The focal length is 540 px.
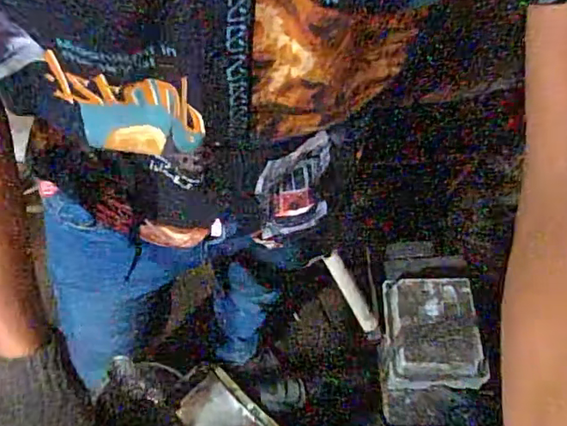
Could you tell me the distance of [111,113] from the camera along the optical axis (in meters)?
0.347

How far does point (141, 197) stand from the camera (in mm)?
498

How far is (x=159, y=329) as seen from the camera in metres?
0.605

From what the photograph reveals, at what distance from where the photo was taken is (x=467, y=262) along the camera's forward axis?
0.624m

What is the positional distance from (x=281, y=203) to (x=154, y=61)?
246 millimetres

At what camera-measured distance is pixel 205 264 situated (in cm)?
62.4

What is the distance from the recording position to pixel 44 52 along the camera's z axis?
0.309 meters

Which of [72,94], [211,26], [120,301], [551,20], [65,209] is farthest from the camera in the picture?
[120,301]

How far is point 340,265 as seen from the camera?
0.640m

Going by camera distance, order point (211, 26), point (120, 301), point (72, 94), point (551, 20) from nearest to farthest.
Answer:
point (551, 20)
point (211, 26)
point (72, 94)
point (120, 301)

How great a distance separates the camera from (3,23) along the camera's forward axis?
28.4 cm

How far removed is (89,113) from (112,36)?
0.281ft

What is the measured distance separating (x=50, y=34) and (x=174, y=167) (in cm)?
15.4

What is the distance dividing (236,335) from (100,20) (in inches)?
16.82

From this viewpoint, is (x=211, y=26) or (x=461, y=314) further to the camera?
(x=461, y=314)

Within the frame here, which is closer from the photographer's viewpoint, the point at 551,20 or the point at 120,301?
the point at 551,20

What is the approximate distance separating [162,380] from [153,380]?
0.033ft

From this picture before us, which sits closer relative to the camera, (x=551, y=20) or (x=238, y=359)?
(x=551, y=20)

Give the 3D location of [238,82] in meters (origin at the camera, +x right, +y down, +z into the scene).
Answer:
(-0.024, -0.069, 0.286)

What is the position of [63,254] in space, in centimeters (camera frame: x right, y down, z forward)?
(-23.2, 4.4, 57.1)

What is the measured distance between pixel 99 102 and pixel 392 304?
43.0cm

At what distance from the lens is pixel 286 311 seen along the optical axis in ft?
2.112

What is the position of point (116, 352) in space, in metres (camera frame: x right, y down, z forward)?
(-0.182, 0.152, 0.589)
